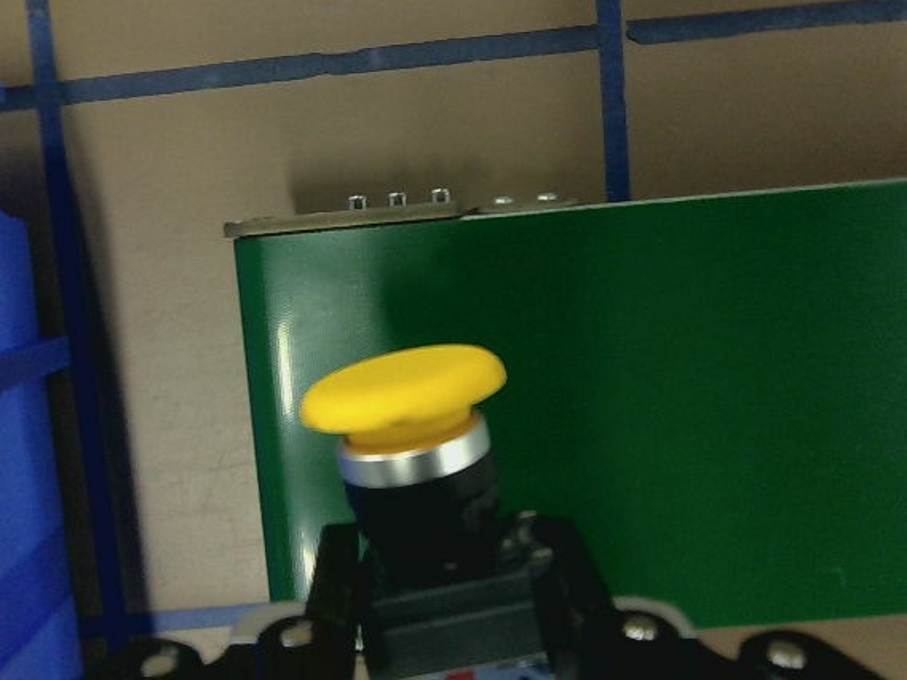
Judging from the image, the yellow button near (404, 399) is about 4 cm long.
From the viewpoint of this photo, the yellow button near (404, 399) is 14 cm away.
